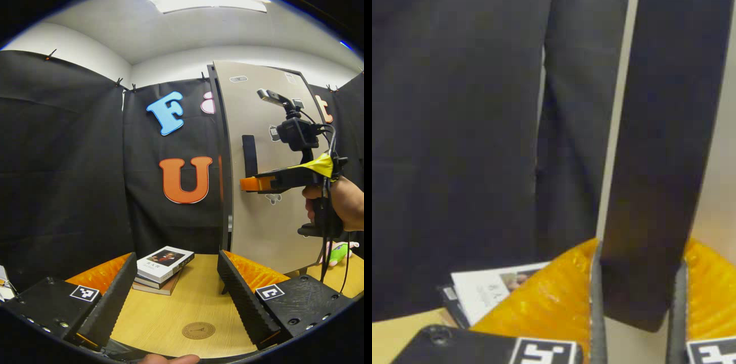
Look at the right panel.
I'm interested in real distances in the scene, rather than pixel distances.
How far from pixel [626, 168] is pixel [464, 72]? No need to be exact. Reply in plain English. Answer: ~82 centimeters
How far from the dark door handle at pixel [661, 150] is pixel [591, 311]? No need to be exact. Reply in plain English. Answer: ~6 centimeters
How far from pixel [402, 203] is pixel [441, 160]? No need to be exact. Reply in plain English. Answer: ~17 centimeters
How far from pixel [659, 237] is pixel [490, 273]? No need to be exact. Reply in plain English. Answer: ~61 centimeters
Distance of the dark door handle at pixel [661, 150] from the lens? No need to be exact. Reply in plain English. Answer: About 11 centimeters.
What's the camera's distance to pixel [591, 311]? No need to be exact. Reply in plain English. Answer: Maybe 10 centimeters.
